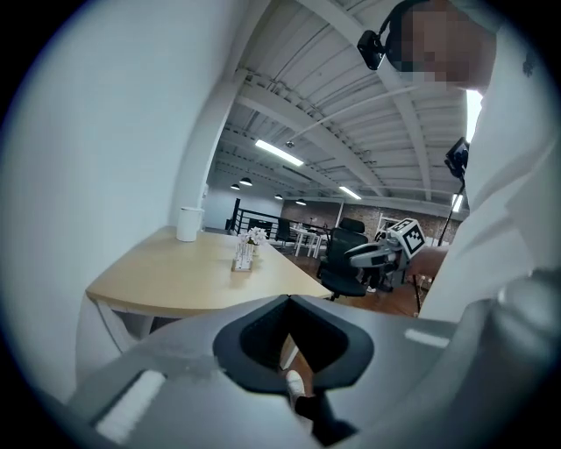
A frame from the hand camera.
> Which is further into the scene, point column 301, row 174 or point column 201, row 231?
point column 301, row 174
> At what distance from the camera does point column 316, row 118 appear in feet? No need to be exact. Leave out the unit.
7
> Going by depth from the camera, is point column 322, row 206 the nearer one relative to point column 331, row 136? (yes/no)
no
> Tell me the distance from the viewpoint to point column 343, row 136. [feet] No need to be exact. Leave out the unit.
8
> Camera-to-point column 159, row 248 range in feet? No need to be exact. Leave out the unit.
2
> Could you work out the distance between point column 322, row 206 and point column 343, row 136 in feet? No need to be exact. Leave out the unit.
10
